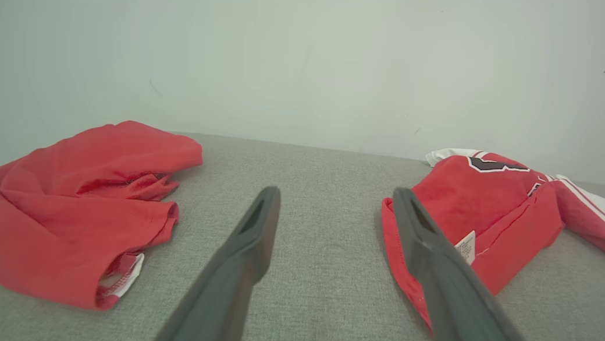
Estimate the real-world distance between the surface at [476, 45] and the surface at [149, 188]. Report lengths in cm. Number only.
61.7
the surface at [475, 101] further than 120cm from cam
Nope
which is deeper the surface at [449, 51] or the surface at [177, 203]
surface at [449, 51]
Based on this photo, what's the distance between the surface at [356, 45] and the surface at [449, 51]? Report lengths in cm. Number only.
18.9
